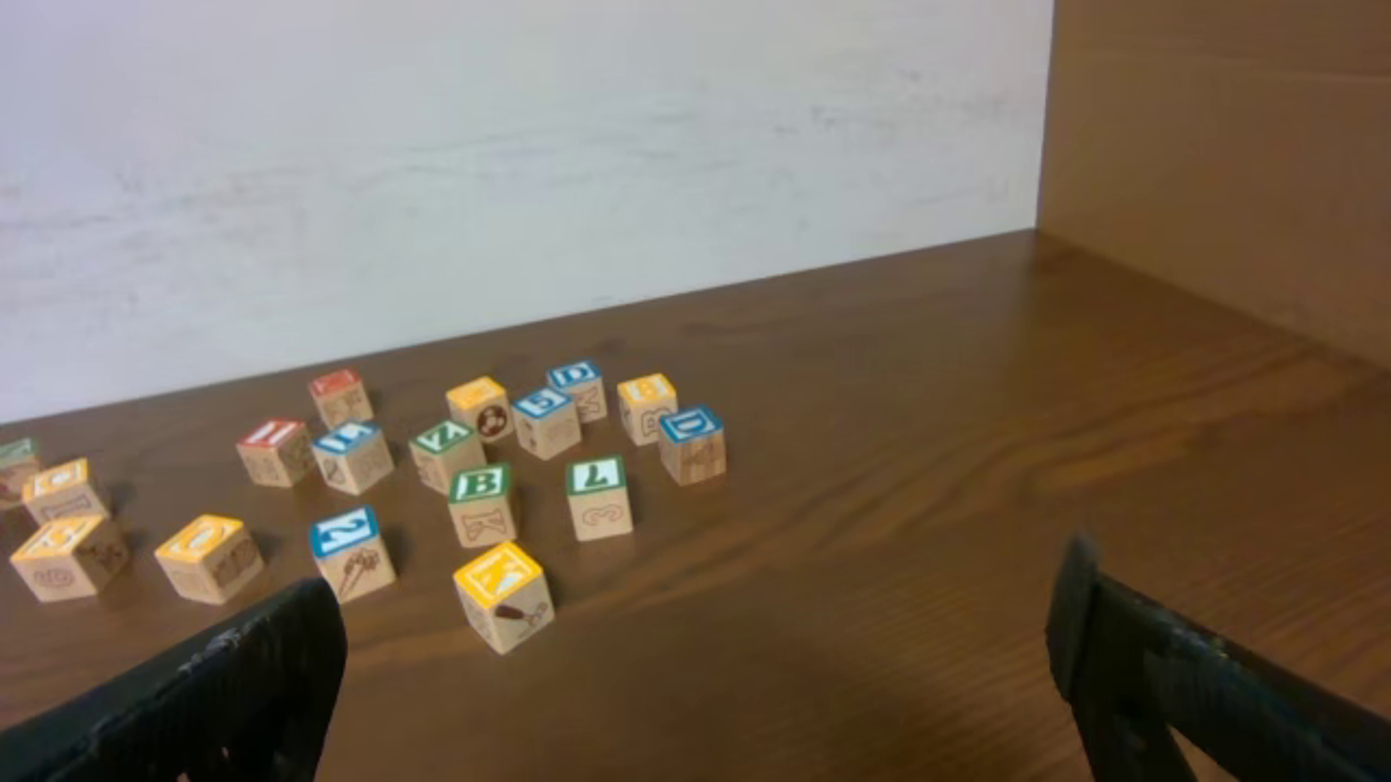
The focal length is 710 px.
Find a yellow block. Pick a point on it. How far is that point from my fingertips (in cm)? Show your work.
Where the fingertips would meet: pixel (686, 646), depth ≈ 9.5 cm
Yellow block: pixel (505, 568), depth ≈ 31.0 cm
Ahead = object depth − fingertip depth = 31.0 − 9.5 = 21.5 cm
Right of the fingertips ≈ -8.0 cm
Down from the fingertips ≈ 4.4 cm
Distance = √(ahead² + right² + down²) = √(21.5² + (-8.0)² + 4.4²) = 23.4 cm
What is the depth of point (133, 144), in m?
0.48
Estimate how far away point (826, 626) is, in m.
0.31
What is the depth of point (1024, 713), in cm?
26.2
